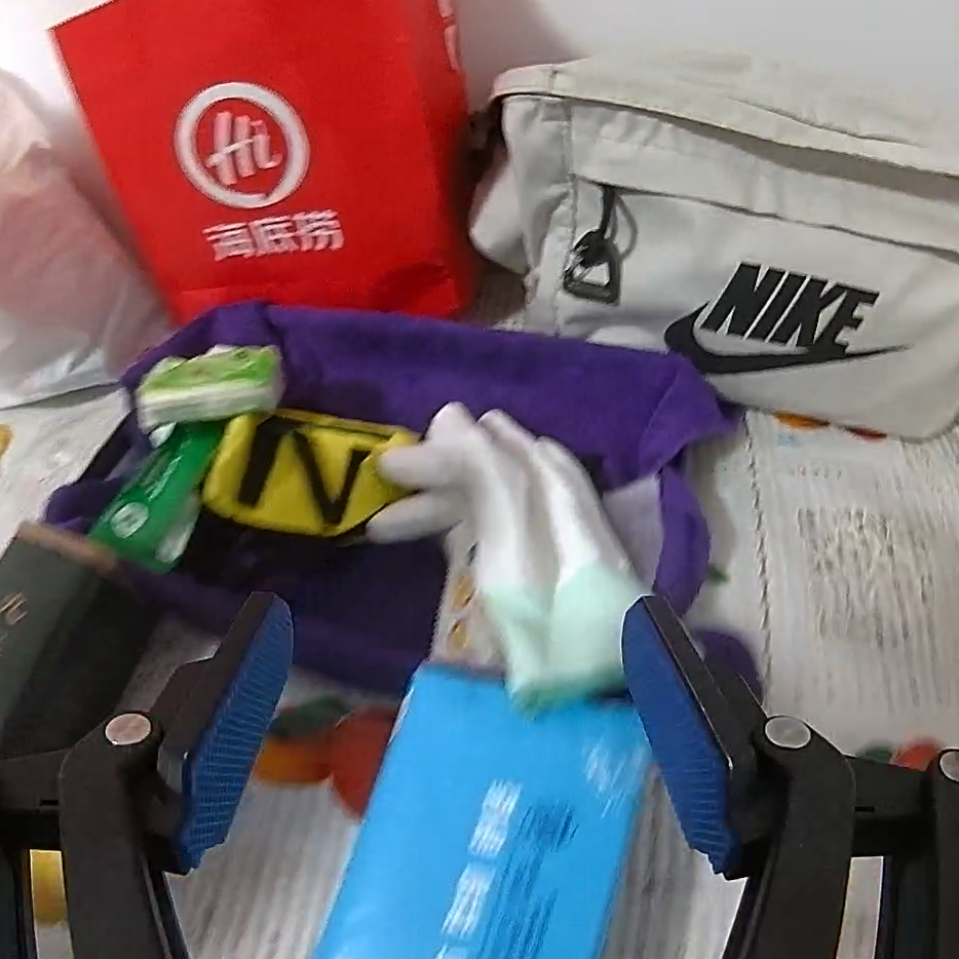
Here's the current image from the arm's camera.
Query: Filling the blank in 'the yellow pouch at (x=299, y=473) is to the ___ of the blue tissue pack at (x=458, y=947)', which word makes it true, left or right?
Result: Left.
Query: If we want the yellow pouch at (x=299, y=473) and the blue tissue pack at (x=458, y=947) less likely to touch, which way should the yellow pouch at (x=299, y=473) be nudged sideways in the picture, left or right?
Result: Left.
Query: Pulled directly away from the camera, would the blue tissue pack at (x=458, y=947) lead the way ahead of the yellow pouch at (x=299, y=473)?
Result: No.
Query: If both were identical tools, which would look smaller to this wrist camera, the yellow pouch at (x=299, y=473) or the blue tissue pack at (x=458, y=947)?
Result: The yellow pouch.
